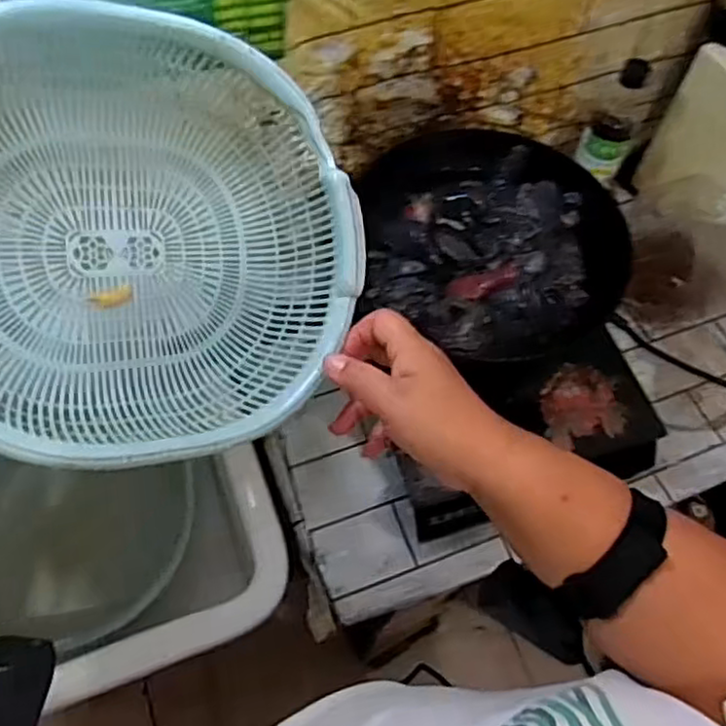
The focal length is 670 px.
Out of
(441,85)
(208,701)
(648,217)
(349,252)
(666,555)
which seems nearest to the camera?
(666,555)

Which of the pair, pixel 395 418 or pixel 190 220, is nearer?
pixel 395 418

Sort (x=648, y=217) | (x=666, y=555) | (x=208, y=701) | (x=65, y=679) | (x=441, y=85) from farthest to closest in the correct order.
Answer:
(x=208, y=701)
(x=648, y=217)
(x=441, y=85)
(x=65, y=679)
(x=666, y=555)

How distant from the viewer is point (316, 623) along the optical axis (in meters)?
0.705

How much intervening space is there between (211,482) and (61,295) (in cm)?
39.3

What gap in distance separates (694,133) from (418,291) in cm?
45.1

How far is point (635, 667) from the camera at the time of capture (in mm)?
381

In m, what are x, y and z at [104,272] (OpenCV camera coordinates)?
(-0.182, -0.065, 0.468)

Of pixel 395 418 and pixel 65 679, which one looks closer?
pixel 395 418

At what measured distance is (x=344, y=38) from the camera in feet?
2.037

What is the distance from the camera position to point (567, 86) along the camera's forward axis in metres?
0.792

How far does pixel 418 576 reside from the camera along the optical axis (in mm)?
712

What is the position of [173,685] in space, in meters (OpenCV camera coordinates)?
(-0.339, 0.570, 1.252)

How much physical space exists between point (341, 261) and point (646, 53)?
0.575m

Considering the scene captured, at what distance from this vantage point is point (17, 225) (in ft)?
1.435

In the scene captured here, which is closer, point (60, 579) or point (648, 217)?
point (60, 579)

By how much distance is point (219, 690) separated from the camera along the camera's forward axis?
1.255 meters

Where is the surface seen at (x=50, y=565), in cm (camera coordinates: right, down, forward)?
(-34.9, 22.3, 77.0)

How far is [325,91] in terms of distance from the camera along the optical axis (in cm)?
65.9

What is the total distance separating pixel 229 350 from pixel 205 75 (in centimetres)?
20.3

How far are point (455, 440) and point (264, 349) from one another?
177mm

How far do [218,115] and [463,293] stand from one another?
310 mm

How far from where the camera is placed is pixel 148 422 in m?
0.444
